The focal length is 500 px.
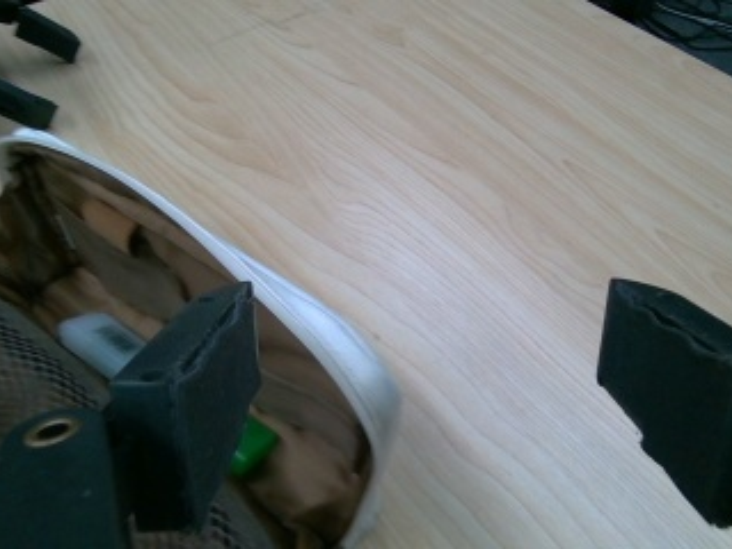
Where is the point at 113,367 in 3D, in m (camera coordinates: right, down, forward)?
(-0.116, 0.043, 0.233)

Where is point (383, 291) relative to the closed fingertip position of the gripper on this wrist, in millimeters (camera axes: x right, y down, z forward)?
(-4, 3, 165)

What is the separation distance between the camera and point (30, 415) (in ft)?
0.597

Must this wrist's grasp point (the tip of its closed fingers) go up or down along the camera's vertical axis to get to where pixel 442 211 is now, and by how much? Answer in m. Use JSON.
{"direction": "up", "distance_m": 0.046}

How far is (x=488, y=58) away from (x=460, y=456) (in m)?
0.318

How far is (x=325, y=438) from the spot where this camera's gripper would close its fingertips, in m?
0.124

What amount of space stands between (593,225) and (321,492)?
0.220 metres

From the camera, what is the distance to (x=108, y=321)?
0.254 m

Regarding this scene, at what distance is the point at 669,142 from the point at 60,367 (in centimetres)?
38.4

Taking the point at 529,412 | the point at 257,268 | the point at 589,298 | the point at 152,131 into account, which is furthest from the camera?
the point at 152,131

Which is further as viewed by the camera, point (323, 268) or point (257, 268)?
point (323, 268)

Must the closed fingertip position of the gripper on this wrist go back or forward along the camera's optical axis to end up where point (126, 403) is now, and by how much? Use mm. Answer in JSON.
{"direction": "back", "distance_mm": 47}

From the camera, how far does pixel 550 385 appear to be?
24.4 cm

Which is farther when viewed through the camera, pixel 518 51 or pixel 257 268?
pixel 518 51

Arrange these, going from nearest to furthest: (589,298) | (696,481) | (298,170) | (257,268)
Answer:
1. (696,481)
2. (257,268)
3. (589,298)
4. (298,170)

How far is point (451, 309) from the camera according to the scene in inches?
10.60

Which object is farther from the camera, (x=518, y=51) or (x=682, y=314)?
(x=518, y=51)

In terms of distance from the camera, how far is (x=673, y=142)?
339 mm

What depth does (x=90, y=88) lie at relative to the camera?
1.281ft

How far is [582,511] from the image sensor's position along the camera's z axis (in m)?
0.212

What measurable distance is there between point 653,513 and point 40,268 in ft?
1.040

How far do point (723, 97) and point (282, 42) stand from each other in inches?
13.87

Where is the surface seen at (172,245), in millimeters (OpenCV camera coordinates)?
(-73, -11, 191)

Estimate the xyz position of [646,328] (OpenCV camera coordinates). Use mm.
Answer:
(47, 9, 81)

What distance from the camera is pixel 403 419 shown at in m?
0.236

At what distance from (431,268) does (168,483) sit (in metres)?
0.229

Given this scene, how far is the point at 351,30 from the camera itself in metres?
0.426
